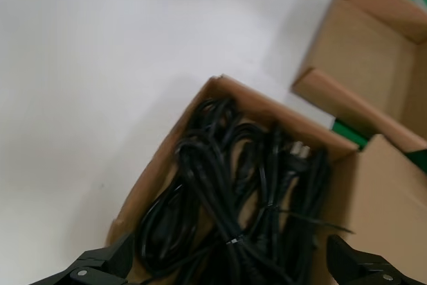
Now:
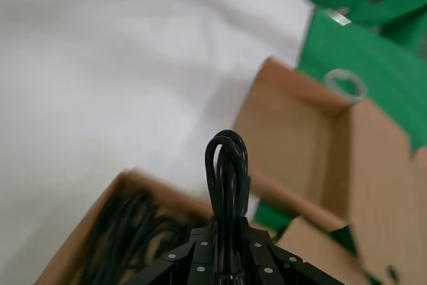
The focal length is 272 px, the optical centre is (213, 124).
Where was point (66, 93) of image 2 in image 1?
[146, 6]
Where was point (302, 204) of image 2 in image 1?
[384, 122]
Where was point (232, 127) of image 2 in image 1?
[308, 46]
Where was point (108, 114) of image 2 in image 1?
[187, 27]
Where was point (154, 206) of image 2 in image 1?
[239, 113]
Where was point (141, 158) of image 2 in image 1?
[221, 71]
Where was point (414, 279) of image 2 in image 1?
out of view
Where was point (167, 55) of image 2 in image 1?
out of view
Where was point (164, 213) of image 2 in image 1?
[247, 121]
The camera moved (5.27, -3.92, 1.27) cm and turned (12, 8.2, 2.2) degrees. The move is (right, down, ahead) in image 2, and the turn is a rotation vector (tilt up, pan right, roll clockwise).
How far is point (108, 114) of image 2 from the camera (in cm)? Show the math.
Same point in image 1: (187, 27)
Lens distortion: small
With the camera's turn undone = (187, 27) rotated by (-12, -8.2, -2.2) degrees = (147, 88)
Shift in x = 147 - 108 = 39 px
Pixels from centre = 147 - 213 = -66 px
Depth = (focal length * move right - pixels from centre * move ahead) / shift = (272 * 5.27 - (-66) * 1.27) / 39 = (1433.44 - (-83.82)) / 39 = 1517.26 / 39 = 38.9 cm
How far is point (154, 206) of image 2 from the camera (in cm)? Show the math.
Same point in image 1: (239, 113)
Lens distortion: small
With the camera's turn undone = (239, 113) rotated by (-12, -8.2, -2.2) degrees = (201, 170)
Shift in x = 201 - 154 = 47 px
Pixels from centre = 201 - 213 = -12 px
Depth = (focal length * move right - pixels from centre * move ahead) / shift = (272 * 5.27 - (-12) * 1.27) / 47 = (1433.44 - (-15.24)) / 47 = 1448.68 / 47 = 30.8 cm
